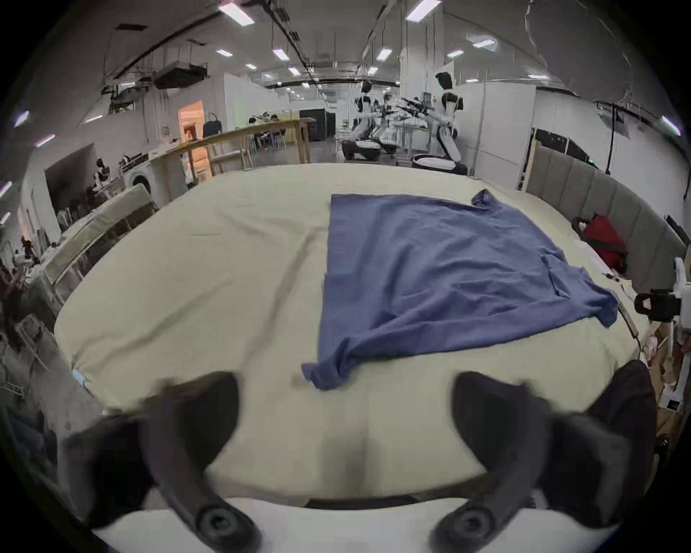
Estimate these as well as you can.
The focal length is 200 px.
- dist the spot at pixel 257,427 to the spot at pixel 389,294 (mm): 209
- estimated depth of the spot at pixel 483,224 (mm): 406
- spatial distance the spot at pixel 297,290 to the spot at pixel 483,224 (mm): 440
